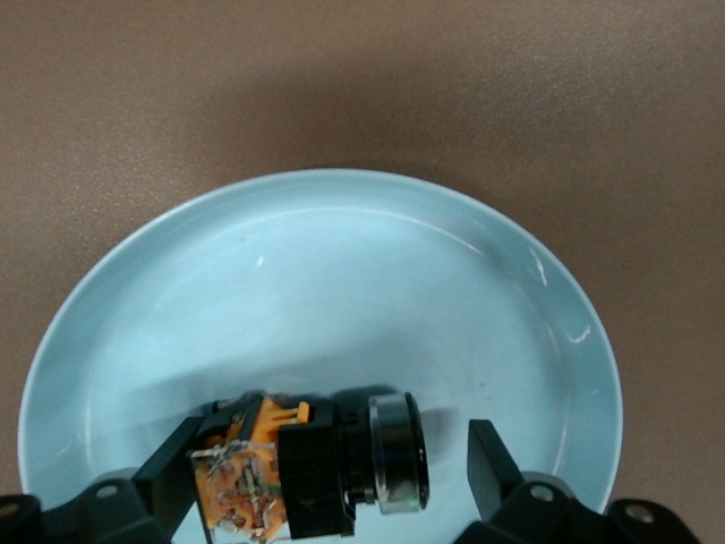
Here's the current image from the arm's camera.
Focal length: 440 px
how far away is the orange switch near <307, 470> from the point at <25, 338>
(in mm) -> 99
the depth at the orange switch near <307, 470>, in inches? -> 4.8
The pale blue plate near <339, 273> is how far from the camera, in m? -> 0.134
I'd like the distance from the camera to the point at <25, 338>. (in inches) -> 5.4
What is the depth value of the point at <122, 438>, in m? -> 0.141
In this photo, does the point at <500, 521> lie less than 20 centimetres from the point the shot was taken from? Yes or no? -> yes
